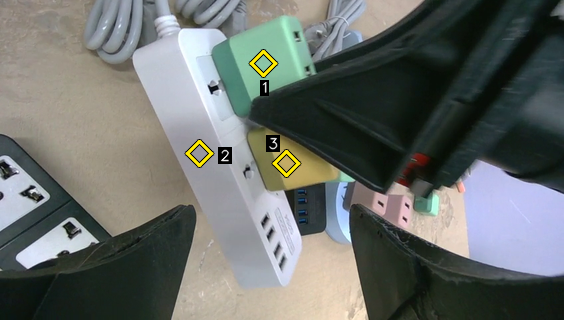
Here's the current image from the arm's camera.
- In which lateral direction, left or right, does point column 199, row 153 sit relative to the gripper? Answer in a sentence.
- Relative to the end effector, point column 199, row 153 falls on the left.
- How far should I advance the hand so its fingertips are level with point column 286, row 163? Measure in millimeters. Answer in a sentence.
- The axial distance from the jaws to point column 286, row 163 is 30 mm.
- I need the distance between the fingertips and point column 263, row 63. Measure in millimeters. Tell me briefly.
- Distance from the fingertips to point column 263, row 63: 75 mm.
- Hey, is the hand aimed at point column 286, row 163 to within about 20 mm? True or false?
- True.
